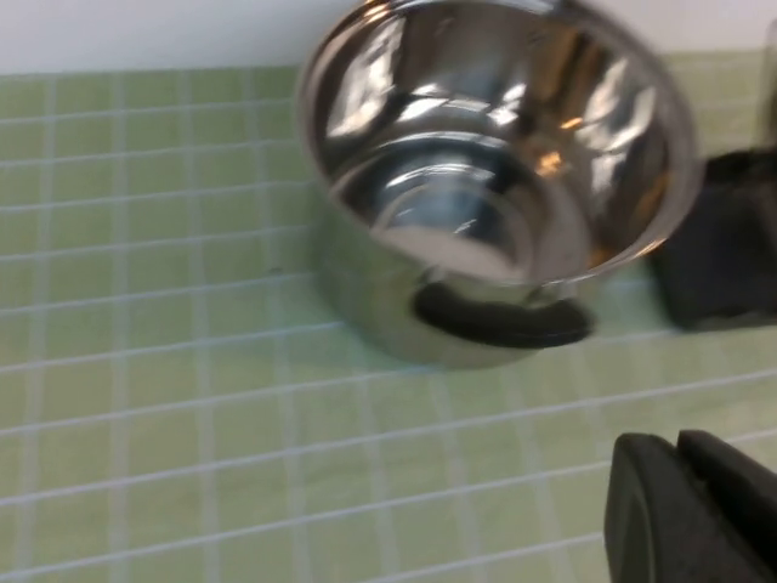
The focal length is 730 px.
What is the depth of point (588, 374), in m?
0.50
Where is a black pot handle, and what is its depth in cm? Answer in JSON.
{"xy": [562, 322], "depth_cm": 32.9}
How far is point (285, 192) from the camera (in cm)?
55.6
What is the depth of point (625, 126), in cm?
49.0
